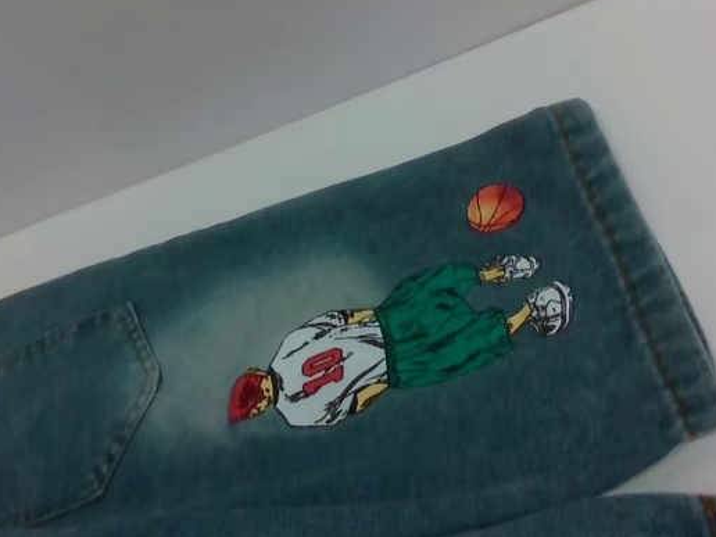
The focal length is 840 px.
Prompt: Figure out whether the spot at pixel (168, 36) or the spot at pixel (479, 358) is nearer the camera.
Response: The spot at pixel (479, 358).

Prompt: Figure out whether the spot at pixel (104, 529) or the spot at pixel (573, 39) is nearer the camera.
Response: The spot at pixel (104, 529).

Prompt: Figure out whether the spot at pixel (204, 378) or the spot at pixel (107, 54) is nearer the camera.
Response: The spot at pixel (204, 378).

Prompt: is the spot at pixel (244, 280) further away than 0.2 m from cam
True or false?
Response: True.

Prompt: From the spot at pixel (244, 280), how far is the spot at pixel (104, 529)?
Response: 0.149 m.

